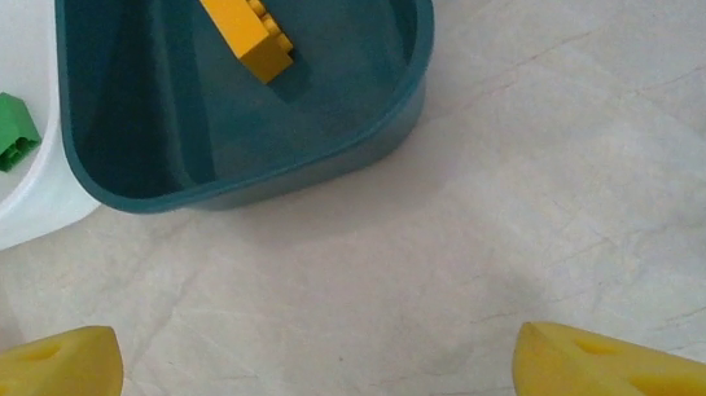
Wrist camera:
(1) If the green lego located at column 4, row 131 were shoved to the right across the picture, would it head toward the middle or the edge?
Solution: The middle
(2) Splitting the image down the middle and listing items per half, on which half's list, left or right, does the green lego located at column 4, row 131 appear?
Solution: Left
